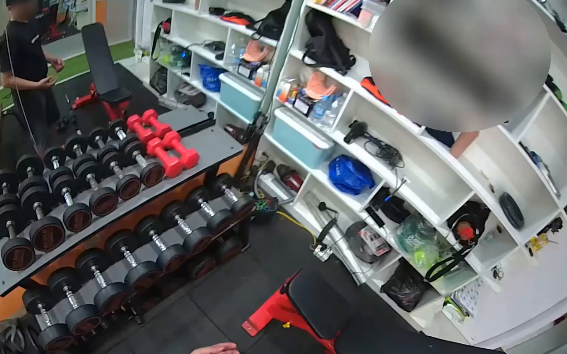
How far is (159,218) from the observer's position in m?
1.10

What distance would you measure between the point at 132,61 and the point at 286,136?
124.99 inches

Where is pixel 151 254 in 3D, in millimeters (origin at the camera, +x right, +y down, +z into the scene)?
(-613, 353, 1021)

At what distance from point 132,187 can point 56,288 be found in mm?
624

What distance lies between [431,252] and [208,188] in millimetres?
1388

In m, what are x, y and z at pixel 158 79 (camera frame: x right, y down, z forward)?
(-1.390, -1.151, 2.492)

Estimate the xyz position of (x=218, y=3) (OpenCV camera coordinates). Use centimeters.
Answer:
(-48.8, -144.5, 167.3)

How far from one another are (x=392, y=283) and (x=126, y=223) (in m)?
1.76

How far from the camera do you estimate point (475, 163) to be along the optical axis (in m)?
1.22

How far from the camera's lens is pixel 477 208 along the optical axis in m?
1.10

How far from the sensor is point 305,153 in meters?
1.67

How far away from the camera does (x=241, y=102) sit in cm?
178.1

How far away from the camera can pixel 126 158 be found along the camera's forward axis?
0.99m

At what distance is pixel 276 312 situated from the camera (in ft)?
4.21

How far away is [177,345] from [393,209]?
158.2 cm

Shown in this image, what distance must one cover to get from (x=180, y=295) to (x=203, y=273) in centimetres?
19.4

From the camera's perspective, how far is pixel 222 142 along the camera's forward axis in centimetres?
130.1

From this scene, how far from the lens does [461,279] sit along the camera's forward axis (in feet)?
4.08
